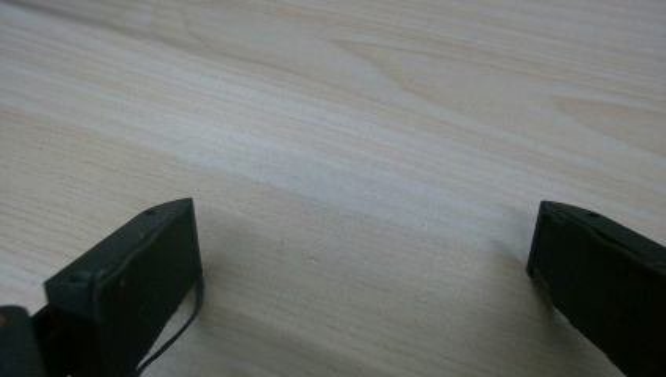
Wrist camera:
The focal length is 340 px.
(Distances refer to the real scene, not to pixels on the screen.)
| point-to-point distance the spot at pixel 107,248–the spot at pixel 508,355 | 4 inches. |
| the spot at pixel 132,178 z-depth | 4 inches. |
| the spot at pixel 193,47 depth value | 6 inches. |
